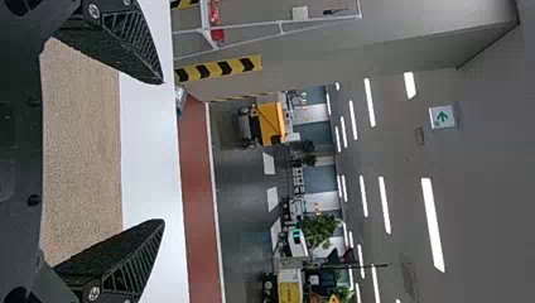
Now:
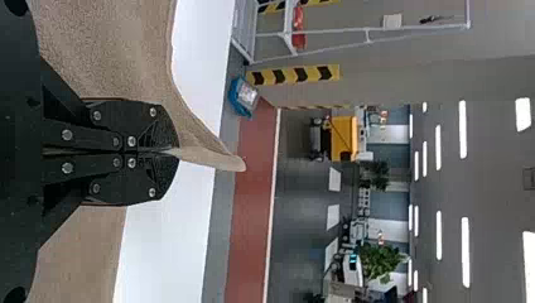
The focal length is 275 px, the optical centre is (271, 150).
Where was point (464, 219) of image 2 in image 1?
[380, 177]
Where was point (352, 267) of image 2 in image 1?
[297, 240]
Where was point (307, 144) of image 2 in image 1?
[238, 134]
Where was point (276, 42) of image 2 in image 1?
[196, 38]
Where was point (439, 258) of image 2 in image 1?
[366, 215]
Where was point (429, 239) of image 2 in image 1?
[356, 201]
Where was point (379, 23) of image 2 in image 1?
[289, 15]
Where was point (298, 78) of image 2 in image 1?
[222, 72]
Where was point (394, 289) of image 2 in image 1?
[334, 251]
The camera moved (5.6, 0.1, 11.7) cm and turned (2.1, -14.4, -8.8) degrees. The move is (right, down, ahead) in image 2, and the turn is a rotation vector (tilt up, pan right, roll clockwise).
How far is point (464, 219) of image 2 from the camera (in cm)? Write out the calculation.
Same point in image 1: (380, 177)
Lens distortion: small
Corrected for the turn = (380, 177) rotated by (-2.1, 14.4, 8.8) degrees = (464, 217)
Shift in y = 217 - 219 = -2 px, too small to triangulate
Estimated depth ≈ 524.8 cm
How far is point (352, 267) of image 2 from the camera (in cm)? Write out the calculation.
Same point in image 1: (297, 240)
Lens distortion: small
Corrected for the turn = (297, 240) rotated by (-2.1, 14.4, 8.8) degrees = (354, 265)
Shift in x = 354 - 352 = 2 px, too small to triangulate
Estimated depth ≈ 667.4 cm
